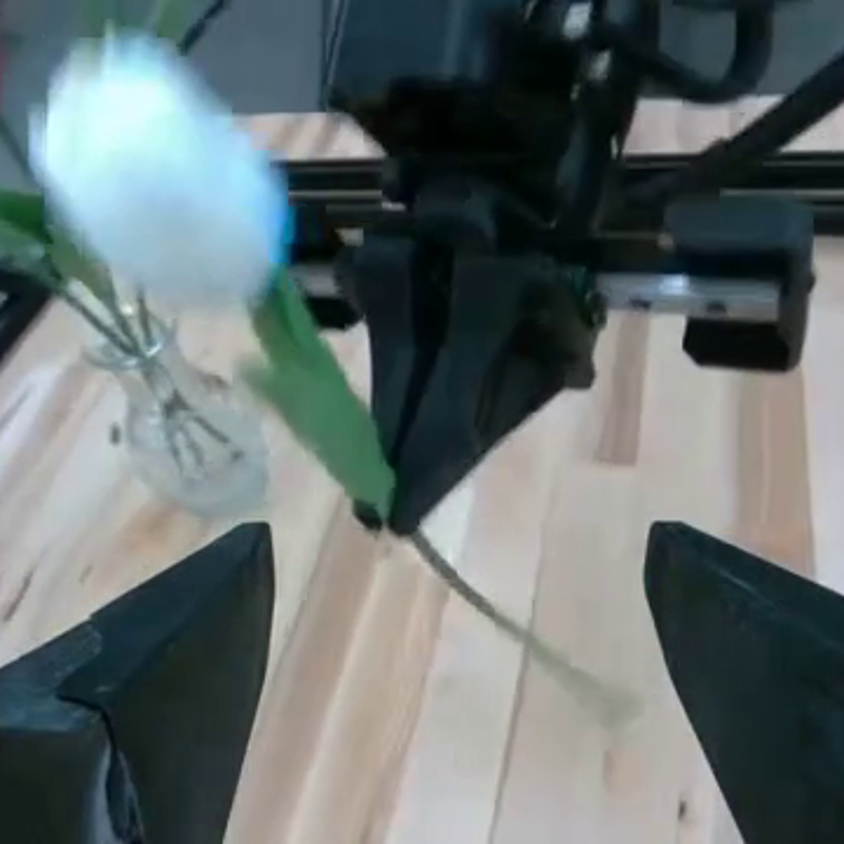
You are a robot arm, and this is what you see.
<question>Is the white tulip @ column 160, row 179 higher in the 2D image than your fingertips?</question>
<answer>Yes.</answer>
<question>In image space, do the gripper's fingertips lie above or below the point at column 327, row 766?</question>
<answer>Above.</answer>
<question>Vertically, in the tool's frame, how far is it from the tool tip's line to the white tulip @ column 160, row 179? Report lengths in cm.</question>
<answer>5.1 cm up.</answer>
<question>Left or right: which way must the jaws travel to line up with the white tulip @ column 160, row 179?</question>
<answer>left</answer>
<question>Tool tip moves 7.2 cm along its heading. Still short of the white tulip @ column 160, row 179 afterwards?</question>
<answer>No</answer>
